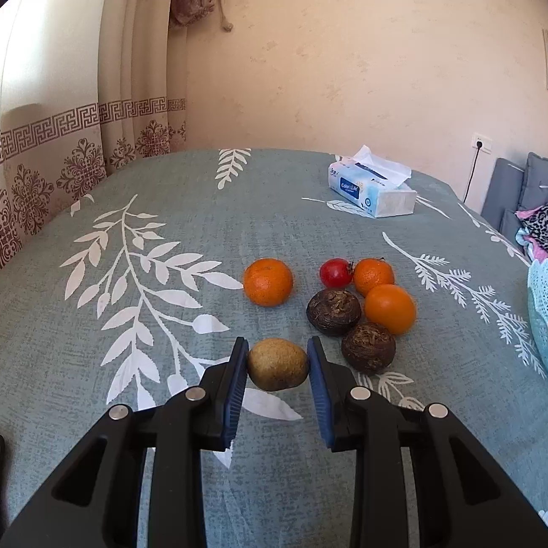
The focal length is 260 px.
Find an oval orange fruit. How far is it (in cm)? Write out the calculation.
Location: (267, 278)
Opposite edges: (243, 282), (293, 282)
Size in the image = 293 - 243 = 50 px
Physical size ≈ 3.9 cm
Depth = focal length * physical size / size in the image = 260 * 3.9 / 50 = 20.3 cm
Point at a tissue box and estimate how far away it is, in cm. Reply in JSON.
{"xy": [356, 181], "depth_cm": 35.2}
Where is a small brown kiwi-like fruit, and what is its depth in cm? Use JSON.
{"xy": [276, 364], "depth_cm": 10.3}
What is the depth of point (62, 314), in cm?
17.0
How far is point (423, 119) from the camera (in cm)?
92.7
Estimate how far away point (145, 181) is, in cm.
39.6
